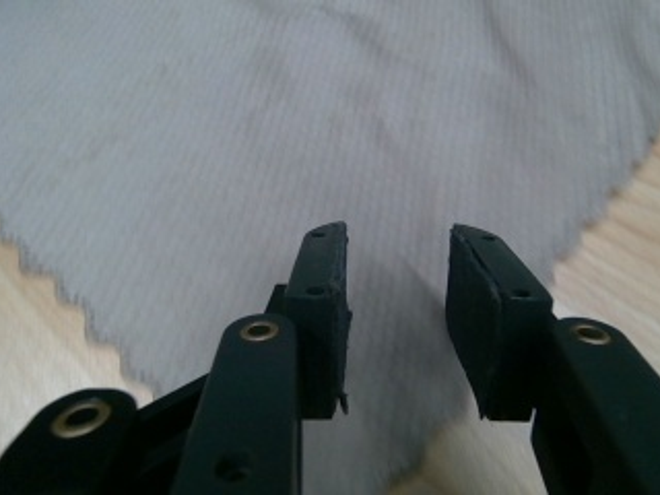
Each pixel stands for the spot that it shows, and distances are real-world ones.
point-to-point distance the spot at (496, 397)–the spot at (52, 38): 182 mm
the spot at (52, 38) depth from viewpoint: 163 mm
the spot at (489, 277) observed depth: 72 mm
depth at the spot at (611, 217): 122 mm
